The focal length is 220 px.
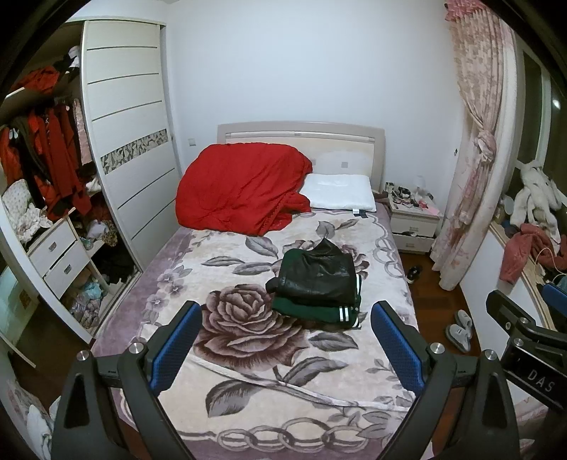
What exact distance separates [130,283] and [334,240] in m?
1.734

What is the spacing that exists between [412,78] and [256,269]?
1778 millimetres

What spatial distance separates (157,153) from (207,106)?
623 mm

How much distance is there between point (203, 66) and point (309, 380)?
223.0cm

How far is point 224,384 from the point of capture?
609mm

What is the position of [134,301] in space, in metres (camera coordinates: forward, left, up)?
(0.905, 0.759, -0.312)

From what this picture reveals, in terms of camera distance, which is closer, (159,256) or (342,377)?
(342,377)

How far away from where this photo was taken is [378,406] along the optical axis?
0.509 m

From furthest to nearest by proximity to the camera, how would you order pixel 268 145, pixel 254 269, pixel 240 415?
1. pixel 268 145
2. pixel 254 269
3. pixel 240 415

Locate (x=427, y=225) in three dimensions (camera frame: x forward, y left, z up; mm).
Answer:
(1544, -1203, 123)

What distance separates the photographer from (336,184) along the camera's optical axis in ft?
5.242

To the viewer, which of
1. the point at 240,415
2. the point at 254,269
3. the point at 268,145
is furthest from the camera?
the point at 268,145

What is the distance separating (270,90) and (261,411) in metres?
1.948

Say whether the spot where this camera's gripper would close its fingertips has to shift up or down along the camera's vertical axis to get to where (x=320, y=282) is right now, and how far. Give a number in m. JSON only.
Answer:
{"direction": "down", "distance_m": 0.113}

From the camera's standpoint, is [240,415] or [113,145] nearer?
[240,415]

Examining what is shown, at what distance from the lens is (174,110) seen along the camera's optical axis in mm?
1643

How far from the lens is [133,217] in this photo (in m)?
1.529

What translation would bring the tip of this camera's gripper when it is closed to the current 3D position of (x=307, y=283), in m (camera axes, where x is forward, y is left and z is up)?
(0.625, -0.083, -0.115)

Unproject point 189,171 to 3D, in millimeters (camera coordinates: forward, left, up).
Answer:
(1501, 712, 526)

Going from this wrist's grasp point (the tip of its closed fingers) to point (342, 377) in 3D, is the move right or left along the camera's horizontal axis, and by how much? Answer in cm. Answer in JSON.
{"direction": "right", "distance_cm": 20.0}

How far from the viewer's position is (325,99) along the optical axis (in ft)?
4.606

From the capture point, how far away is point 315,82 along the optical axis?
1.328m

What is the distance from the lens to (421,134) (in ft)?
4.494

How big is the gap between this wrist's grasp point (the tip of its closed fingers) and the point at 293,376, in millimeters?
654

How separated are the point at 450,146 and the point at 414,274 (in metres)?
1.154

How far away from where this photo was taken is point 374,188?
5.587ft

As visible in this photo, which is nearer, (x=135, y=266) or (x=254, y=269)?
(x=254, y=269)
